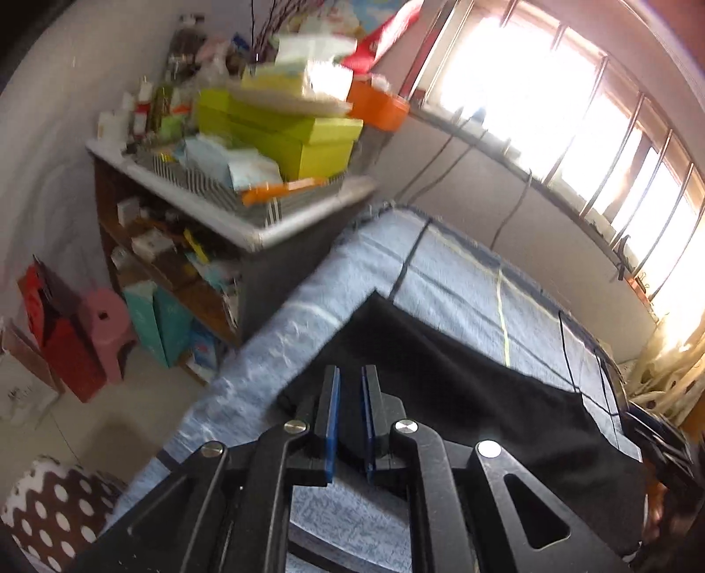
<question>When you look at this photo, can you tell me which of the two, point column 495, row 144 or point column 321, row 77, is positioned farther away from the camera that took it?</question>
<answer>point column 495, row 144</answer>
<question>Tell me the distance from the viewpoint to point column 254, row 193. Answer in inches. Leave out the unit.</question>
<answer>9.9</answer>
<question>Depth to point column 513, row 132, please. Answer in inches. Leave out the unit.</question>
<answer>19.1</answer>
